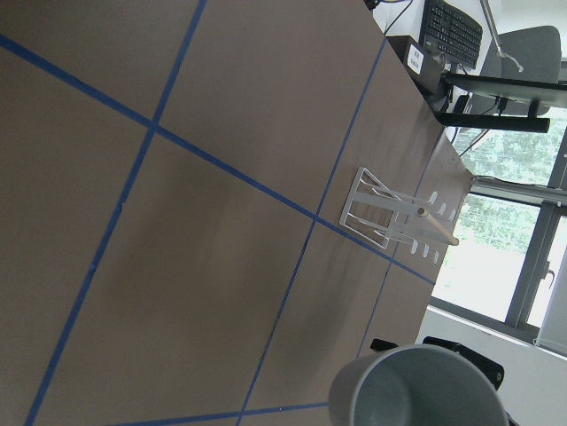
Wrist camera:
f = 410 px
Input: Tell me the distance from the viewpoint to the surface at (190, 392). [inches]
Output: It's 26.2 in away.
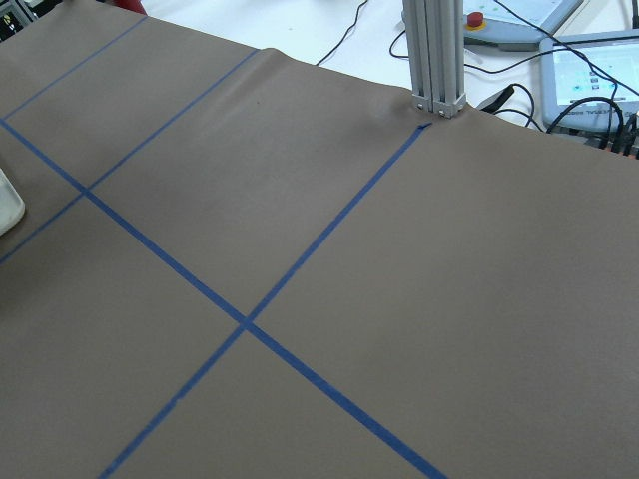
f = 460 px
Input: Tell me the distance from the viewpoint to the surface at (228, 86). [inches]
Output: It's 31.7 in away.
